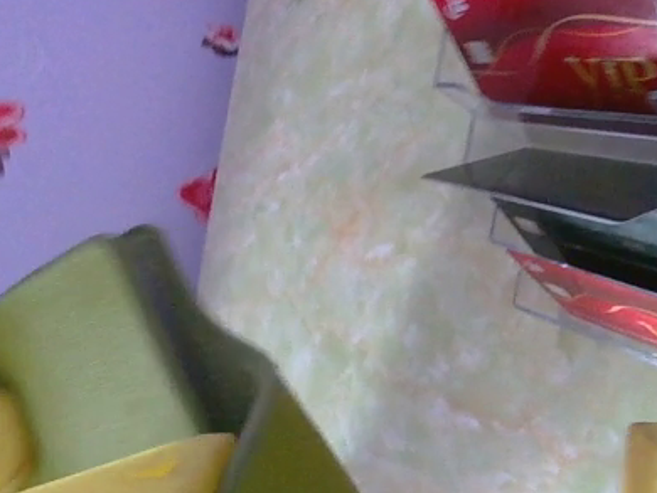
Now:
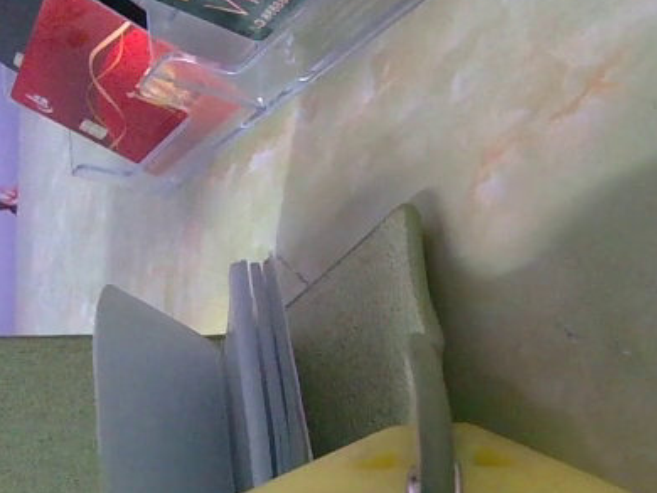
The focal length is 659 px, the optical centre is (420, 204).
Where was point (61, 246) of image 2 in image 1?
[340, 162]
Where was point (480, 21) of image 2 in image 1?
out of view
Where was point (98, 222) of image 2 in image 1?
[429, 190]
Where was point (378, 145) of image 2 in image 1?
out of view
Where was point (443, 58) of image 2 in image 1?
out of view
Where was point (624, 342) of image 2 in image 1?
out of view
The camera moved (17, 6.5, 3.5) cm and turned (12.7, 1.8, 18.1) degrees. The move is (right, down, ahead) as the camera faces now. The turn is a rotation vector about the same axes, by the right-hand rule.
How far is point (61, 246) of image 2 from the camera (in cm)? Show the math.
In image 1: (340, 162)
Lens distortion: small
Corrected for the turn = (340, 162) rotated by (-12.7, -1.8, -18.1) degrees = (332, 338)
Parallax in x = 332 - 61 = 271 px
Pixels from centre = 332 - 420 = -88 px
Depth = (focal length · move right - pixels from centre · move ahead) / parallax = (659 · 17 - (-88) · 3.5) / 271 = (11203 - (-308)) / 271 = 11511 / 271 = 42.5 cm
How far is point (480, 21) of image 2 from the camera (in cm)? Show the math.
In image 1: out of view, so can't triangulate
Depth by eye ≈ 11.1 cm
